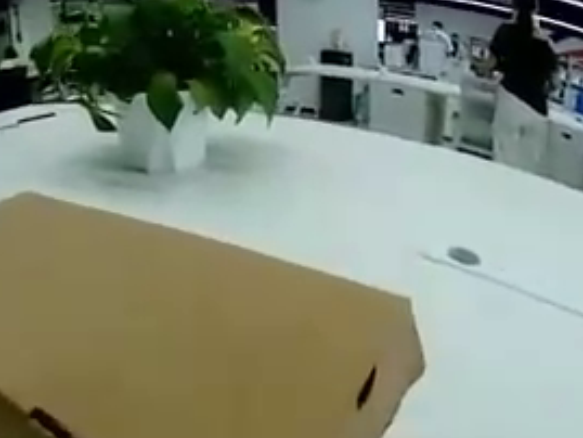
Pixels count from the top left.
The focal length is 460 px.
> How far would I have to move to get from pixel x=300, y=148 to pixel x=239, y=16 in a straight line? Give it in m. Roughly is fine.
0.29 m
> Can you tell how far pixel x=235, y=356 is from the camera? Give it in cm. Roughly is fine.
15 cm
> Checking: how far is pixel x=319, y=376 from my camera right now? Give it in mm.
149 mm
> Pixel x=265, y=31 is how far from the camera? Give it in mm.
675 mm
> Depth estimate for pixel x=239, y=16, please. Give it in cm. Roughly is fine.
64 cm
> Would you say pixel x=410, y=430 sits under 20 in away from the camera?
Yes
